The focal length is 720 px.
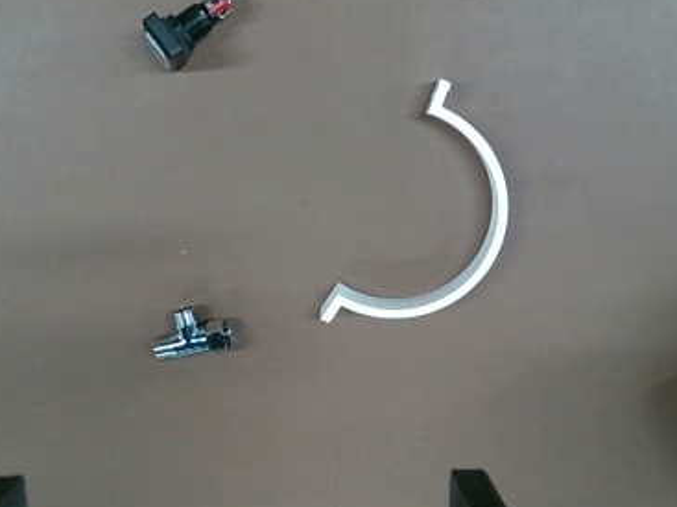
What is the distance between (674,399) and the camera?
22.11 inches

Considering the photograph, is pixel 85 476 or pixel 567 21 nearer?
pixel 567 21

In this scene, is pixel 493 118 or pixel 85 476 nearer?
pixel 493 118

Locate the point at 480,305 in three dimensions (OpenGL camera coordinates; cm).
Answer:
(10.6, -3.8, -54.9)

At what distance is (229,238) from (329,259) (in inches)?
3.04

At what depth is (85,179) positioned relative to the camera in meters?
0.533

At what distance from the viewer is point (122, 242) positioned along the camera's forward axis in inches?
21.35

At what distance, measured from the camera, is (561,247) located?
53.9 cm

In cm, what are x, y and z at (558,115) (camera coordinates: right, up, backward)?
(15.7, 10.0, -52.0)

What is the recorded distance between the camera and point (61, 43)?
1.680ft

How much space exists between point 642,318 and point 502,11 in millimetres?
248

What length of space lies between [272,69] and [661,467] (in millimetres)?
424

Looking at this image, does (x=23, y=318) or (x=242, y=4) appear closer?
(x=242, y=4)

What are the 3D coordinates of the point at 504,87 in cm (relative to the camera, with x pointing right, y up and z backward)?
(11.8, 12.0, -51.6)

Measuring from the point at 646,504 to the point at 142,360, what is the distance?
0.408m

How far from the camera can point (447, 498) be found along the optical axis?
1.901ft

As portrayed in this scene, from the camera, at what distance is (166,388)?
1.855ft

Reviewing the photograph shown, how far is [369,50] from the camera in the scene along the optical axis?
0.512 m

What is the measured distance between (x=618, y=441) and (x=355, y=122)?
1.039ft

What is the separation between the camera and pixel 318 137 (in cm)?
52.5

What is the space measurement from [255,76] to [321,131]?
0.208ft
